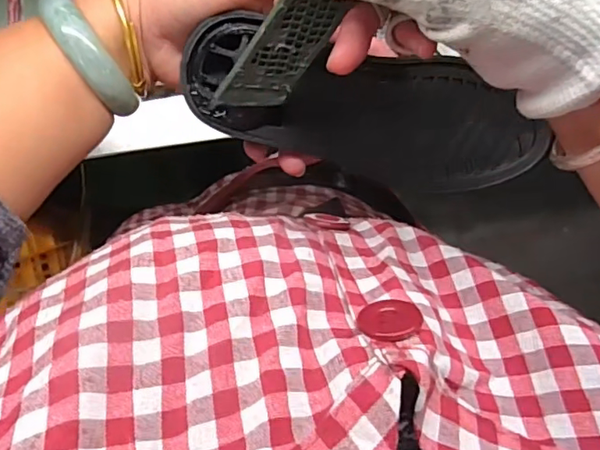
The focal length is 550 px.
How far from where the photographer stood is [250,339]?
192 millimetres

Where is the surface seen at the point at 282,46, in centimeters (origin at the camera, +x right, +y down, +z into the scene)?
(-0.8, -7.6, 22.6)

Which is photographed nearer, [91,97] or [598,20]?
[598,20]

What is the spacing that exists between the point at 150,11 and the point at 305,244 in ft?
0.44

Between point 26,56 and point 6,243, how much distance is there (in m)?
0.09

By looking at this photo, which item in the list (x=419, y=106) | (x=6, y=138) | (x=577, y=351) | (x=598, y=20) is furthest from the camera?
(x=419, y=106)

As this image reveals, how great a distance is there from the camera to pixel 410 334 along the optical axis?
195 millimetres

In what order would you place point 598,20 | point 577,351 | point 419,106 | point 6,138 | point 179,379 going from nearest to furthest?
point 598,20, point 179,379, point 577,351, point 6,138, point 419,106

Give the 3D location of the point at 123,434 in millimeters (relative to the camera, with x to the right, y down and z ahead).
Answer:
(-50, 59, 160)

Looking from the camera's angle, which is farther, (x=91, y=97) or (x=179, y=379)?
(x=91, y=97)

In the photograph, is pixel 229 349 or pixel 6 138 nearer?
pixel 229 349

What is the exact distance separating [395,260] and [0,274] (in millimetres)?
193

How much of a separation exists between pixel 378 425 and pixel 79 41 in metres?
0.20

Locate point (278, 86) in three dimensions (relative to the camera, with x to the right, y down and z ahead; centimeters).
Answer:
(-1.0, -6.3, 24.5)

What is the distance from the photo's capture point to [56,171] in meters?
0.27

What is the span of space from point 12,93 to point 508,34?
207 millimetres

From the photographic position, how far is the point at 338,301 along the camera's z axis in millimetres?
217

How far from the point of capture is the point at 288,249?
0.743ft

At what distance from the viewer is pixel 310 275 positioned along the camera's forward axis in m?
0.22

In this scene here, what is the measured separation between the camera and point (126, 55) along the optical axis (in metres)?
0.26

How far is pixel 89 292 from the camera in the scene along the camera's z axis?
0.19m

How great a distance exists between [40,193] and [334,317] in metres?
0.16

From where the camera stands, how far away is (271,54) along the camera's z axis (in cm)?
22.9
